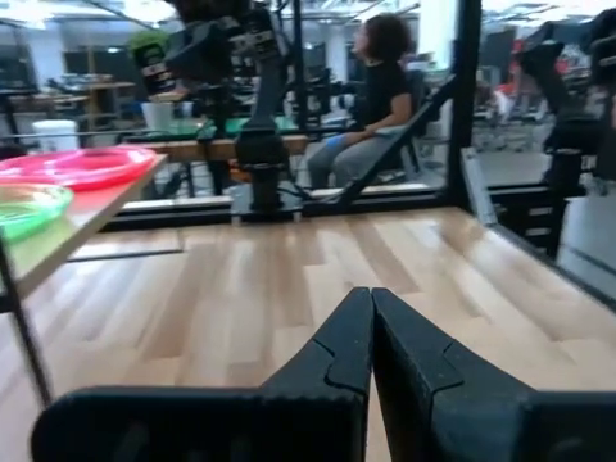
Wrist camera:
Prompt: Compute the depth of pixel (66, 158) in camera coordinates.
A: 98 centimetres
B: 53 centimetres
C: 29 centimetres
Response: B

Prompt: Given pixel (232, 308) and pixel (549, 93), return the one closer to the camera.
A: pixel (232, 308)
B: pixel (549, 93)
Response: A

Prompt: How far is pixel (478, 311) from where the picture was taken?
A: 45 centimetres
B: 139 centimetres
C: 26 centimetres
D: 79 centimetres
Response: A

Prompt: Depth to pixel (220, 320), please.
A: 22 centimetres
B: 47 centimetres
Response: B

Prompt: From this vantage point, how far off is pixel (30, 316)?
A: 50 centimetres
B: 23 centimetres
C: 5 centimetres
D: 11 centimetres
Response: A

